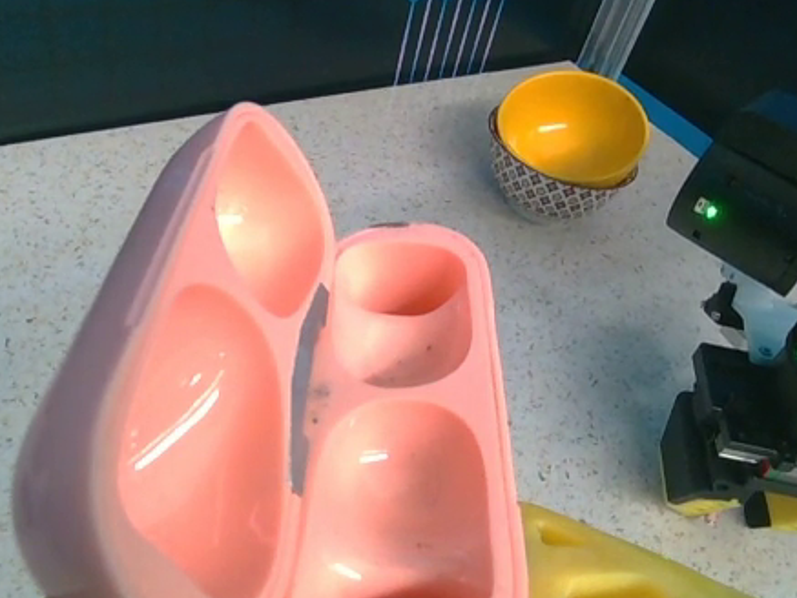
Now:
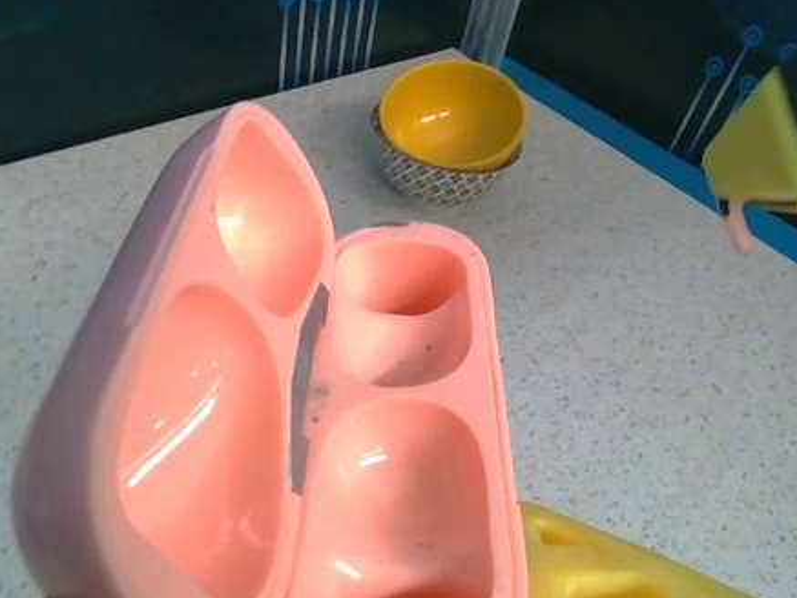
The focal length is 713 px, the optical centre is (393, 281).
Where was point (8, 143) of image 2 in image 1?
[133, 105]
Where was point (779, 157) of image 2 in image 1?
moved
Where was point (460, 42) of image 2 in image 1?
[578, 56]
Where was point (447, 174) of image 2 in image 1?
[560, 186]
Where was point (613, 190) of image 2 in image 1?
hidden
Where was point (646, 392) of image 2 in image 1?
hidden
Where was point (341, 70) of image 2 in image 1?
[457, 70]
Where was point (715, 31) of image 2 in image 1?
out of view
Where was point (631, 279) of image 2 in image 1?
hidden
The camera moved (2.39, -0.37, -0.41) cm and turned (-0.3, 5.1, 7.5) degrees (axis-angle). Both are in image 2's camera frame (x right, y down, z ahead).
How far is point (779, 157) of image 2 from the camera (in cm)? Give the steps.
Match in image 1: it moved, so can't triangulate
Depth ≈ 18.9 cm
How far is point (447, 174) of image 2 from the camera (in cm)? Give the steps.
Match in image 1: (560, 186)
Lens distortion: small
With the camera's turn undone = (560, 186) rotated by (0.3, -5.1, -7.5) degrees = (481, 167)
Parallax in x = 481 - 447 = 34 px
Pixels from centre = 481 - 393 = 88 px
Depth = (focal length · move right - pixels from centre · move ahead) / parallax = (713 · 2.39 - 88 · (-0.41)) / 34 = (1704.07 - (-36.08)) / 34 = 1740.15 / 34 = 51.2 cm
